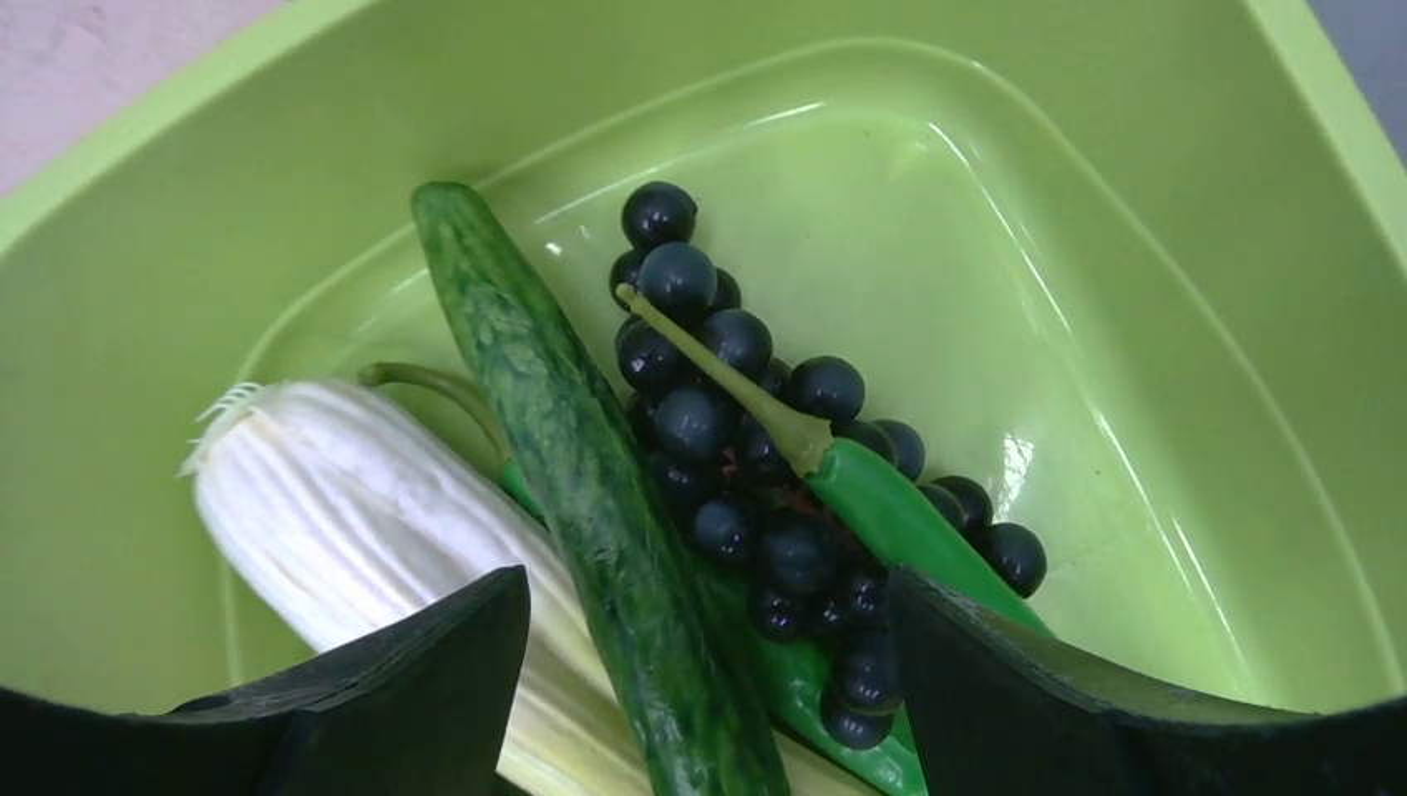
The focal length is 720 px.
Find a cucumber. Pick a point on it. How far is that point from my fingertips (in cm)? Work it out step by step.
Where the fingertips would meet: at (704, 584), depth: about 14.6 cm
Cucumber: at (691, 703), depth: about 15.1 cm
Ahead = object depth - fingertip depth = 15.1 - 14.6 = 0.5 cm
Right of the fingertips: about -0.3 cm
Down from the fingertips: about 2.6 cm
Total distance = sqrt(ahead^2 + right^2 + down^2) = sqrt(0.5^2 + (-0.3)^2 + 2.6^2) = 2.7 cm
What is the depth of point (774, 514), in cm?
17.0
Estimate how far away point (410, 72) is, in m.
0.15
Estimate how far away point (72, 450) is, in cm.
15.6
